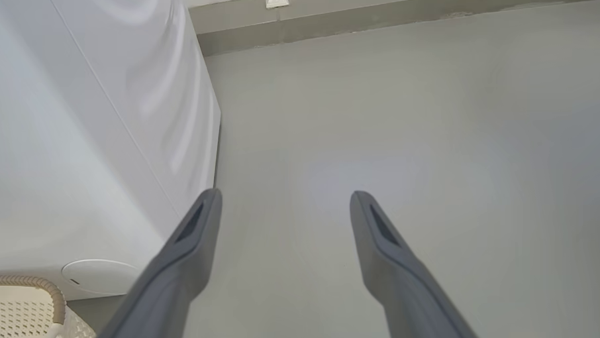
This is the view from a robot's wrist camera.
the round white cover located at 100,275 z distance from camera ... 0.400m
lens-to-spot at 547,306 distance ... 0.401m
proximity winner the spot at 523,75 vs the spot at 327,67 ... The spot at 523,75
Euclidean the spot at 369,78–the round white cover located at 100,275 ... 0.685m
